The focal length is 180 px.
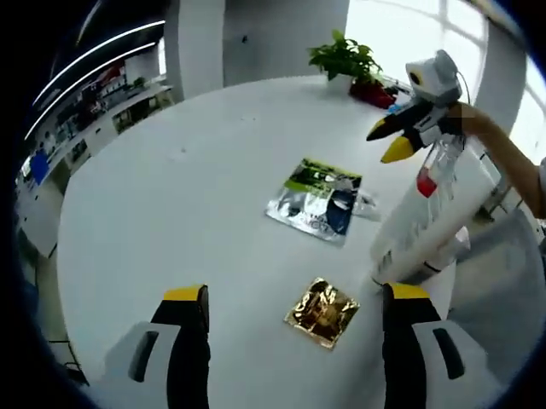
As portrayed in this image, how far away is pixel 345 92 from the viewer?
2.568 ft

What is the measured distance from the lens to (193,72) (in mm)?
1608

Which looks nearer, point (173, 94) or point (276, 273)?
point (276, 273)

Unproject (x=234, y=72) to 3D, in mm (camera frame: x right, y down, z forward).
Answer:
(-935, -2309, 2276)

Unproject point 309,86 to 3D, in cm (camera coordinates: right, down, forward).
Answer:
(11.4, -73.1, 89.0)

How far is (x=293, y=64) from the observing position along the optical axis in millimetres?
1931

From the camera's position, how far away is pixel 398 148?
197 mm

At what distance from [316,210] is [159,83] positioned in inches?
175.23

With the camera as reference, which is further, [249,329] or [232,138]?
[232,138]

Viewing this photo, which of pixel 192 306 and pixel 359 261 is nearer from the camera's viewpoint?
pixel 192 306

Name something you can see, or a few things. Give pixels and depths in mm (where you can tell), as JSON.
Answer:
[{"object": "gold sachet", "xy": [323, 313], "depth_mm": 170}, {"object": "white round table", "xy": [196, 187], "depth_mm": 280}, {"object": "long white tube", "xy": [415, 229], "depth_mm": 113}, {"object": "red cap", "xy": [426, 181], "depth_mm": 121}, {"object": "potted plant", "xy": [345, 58]}, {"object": "foil pouch", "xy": [315, 200], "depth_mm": 275}]

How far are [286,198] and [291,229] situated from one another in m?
0.055

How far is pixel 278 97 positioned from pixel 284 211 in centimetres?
61.4

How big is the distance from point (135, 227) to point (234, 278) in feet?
0.654

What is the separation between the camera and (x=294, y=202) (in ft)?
0.888

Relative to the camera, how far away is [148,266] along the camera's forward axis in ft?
0.597

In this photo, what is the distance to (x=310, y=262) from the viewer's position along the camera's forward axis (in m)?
0.211

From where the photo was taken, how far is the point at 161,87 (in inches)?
54.17
